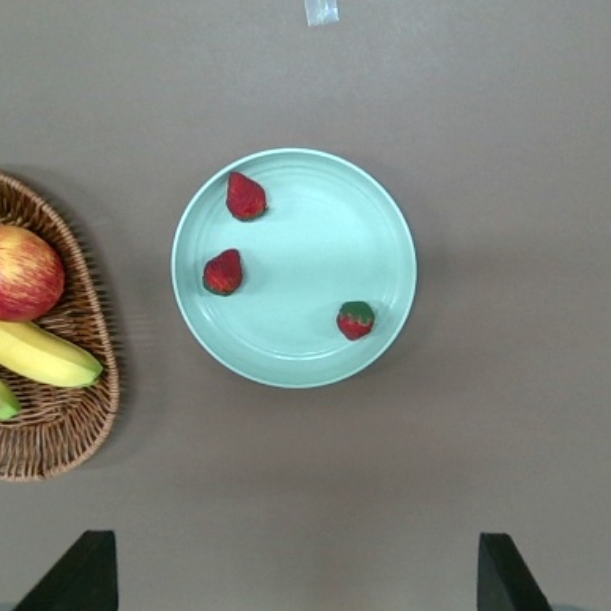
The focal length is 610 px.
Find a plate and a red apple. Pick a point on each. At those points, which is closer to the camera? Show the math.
Plate: at (302, 243), depth ~ 50.7 cm
Red apple: at (8, 272), depth ~ 44.8 cm
Depths: 44.8 < 50.7
Answer: red apple
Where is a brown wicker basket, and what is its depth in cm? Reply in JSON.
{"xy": [65, 419], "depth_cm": 54.6}
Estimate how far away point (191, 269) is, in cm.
50.5
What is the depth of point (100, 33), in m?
0.468
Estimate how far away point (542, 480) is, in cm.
56.8
